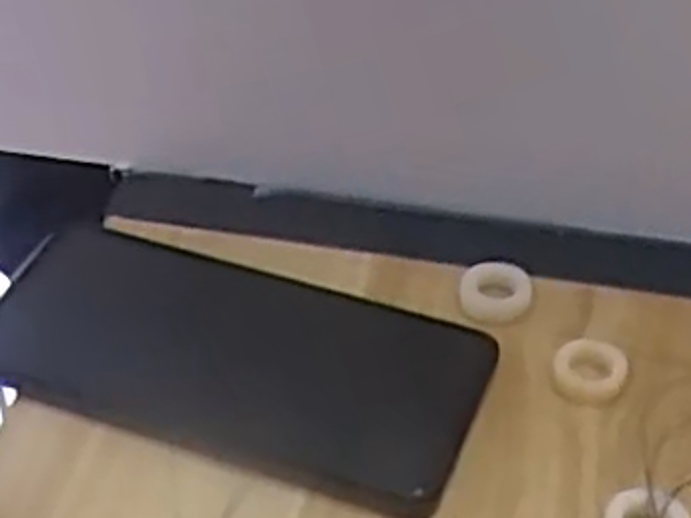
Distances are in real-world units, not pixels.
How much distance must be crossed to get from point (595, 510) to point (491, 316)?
0.088 metres

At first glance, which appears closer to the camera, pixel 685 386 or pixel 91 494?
pixel 91 494

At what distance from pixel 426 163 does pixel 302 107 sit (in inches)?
2.06

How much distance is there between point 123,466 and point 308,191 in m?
0.138

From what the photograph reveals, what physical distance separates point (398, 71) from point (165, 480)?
0.139 m

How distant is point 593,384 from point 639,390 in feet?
0.047

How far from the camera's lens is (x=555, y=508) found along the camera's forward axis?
0.351 meters

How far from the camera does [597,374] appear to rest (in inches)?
15.41

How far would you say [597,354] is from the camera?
0.395 metres

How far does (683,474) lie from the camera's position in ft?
1.178

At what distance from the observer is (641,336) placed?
409mm

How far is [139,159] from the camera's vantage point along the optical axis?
1.526ft

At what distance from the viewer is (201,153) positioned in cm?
45.2

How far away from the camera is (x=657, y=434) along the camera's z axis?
0.371m

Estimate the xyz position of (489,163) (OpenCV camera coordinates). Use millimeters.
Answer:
(48, -32, 425)

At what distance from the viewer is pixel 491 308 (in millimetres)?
419

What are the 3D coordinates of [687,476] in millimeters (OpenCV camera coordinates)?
(97, 62, 358)

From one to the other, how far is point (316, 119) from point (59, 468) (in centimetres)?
13.9

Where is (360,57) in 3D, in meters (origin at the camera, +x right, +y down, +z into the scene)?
(0.004, -0.057, 0.360)
